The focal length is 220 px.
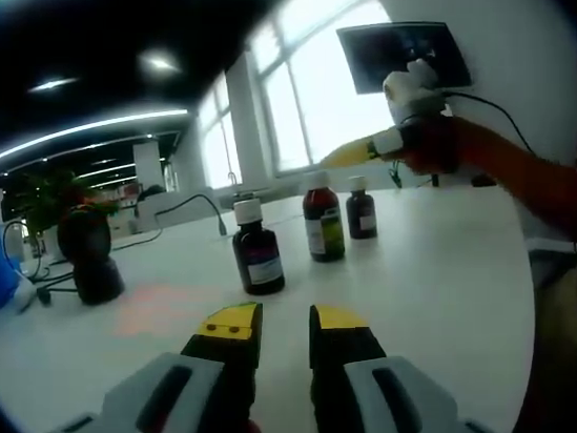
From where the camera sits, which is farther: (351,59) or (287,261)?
(351,59)

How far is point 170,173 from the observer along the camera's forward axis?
14.959 feet

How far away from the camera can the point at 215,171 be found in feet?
11.542

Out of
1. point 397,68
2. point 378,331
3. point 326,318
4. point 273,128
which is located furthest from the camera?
point 273,128

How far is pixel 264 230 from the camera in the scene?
9.05 inches

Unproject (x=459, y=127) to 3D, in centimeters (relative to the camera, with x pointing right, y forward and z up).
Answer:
(22.2, 20.8, 11.3)

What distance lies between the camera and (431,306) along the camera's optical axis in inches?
5.58

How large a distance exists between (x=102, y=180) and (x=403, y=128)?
215.93 inches

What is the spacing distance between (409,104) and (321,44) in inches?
67.39

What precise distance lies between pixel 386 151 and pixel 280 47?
2.157 m

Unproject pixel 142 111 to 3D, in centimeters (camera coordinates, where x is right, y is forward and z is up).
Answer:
(-236.8, 278.5, 171.4)

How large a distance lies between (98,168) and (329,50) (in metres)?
4.888

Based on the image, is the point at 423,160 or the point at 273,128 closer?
the point at 423,160

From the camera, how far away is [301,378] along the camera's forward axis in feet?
0.347

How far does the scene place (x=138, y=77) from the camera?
2007 mm

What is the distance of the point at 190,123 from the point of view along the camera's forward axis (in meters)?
3.808

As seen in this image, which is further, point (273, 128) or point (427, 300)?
point (273, 128)

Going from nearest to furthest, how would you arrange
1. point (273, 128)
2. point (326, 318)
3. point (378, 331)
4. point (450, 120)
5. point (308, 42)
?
1. point (326, 318)
2. point (378, 331)
3. point (450, 120)
4. point (308, 42)
5. point (273, 128)

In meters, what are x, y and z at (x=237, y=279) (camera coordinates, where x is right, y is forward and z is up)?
(-0.065, 0.271, -0.079)

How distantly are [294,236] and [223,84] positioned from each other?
2.966 meters

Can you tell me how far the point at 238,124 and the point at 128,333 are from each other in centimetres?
263.2

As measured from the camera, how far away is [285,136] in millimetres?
2008

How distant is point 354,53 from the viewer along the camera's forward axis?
0.777 metres
